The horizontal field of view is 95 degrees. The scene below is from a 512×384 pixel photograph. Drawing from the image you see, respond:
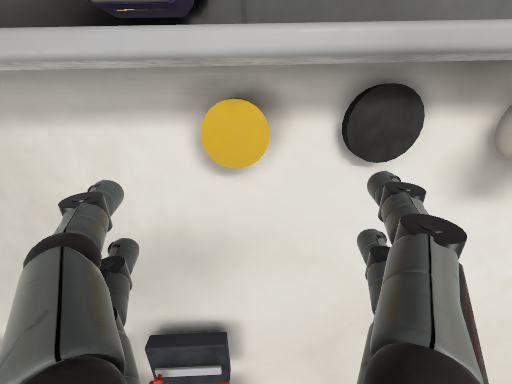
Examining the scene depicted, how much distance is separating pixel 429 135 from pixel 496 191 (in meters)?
0.192

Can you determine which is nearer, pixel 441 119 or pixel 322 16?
pixel 441 119

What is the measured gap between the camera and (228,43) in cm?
23.0

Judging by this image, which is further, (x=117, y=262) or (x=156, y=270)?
(x=156, y=270)

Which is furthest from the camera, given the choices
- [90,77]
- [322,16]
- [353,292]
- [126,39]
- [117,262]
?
[322,16]

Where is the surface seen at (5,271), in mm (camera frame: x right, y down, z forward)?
(-514, 163, 480)

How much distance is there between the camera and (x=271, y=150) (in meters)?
0.396

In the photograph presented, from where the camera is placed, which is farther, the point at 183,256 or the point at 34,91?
the point at 183,256

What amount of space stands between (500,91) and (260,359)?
2.474ft

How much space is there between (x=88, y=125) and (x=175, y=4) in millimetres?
642

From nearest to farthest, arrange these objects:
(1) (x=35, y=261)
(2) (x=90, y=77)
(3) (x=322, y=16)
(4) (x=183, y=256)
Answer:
(1) (x=35, y=261)
(2) (x=90, y=77)
(4) (x=183, y=256)
(3) (x=322, y=16)

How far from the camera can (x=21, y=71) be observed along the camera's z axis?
1.109 feet

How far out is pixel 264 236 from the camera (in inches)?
18.33

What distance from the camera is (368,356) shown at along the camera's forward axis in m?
0.077

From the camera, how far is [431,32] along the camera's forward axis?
0.760 ft

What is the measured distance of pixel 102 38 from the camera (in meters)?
0.225

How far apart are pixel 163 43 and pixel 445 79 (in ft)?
1.328

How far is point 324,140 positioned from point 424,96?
16.6 centimetres

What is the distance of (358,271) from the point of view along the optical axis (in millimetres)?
510

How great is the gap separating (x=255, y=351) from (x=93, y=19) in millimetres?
1337

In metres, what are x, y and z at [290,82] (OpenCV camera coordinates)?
(0.052, -0.166, 0.355)

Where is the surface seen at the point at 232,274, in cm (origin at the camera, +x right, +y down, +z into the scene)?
(-5.0, 17.7, 50.2)

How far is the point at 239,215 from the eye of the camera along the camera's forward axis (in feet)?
1.459
